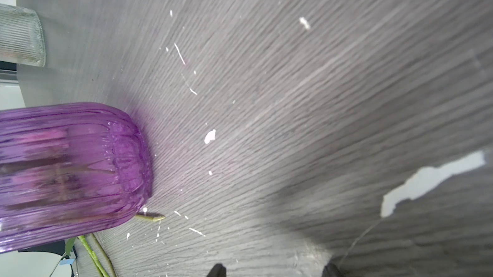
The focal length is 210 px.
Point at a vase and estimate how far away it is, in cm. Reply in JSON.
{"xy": [62, 172], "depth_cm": 14.3}
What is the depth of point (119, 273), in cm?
30.1
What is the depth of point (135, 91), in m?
0.184
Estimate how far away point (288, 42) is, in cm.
9.1
